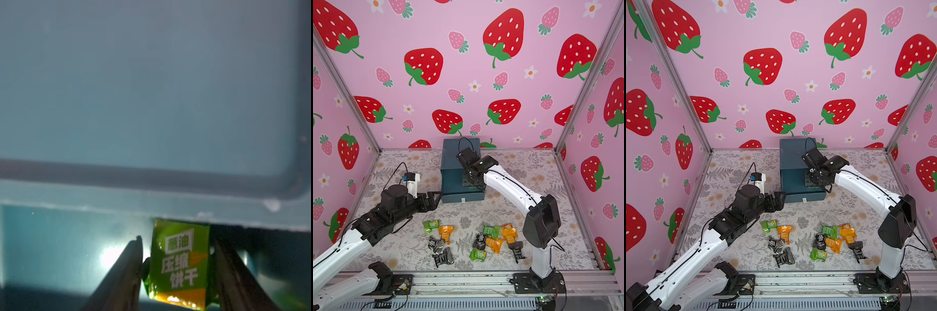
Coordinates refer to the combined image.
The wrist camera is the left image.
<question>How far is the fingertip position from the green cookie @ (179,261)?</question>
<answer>1.0 cm</answer>
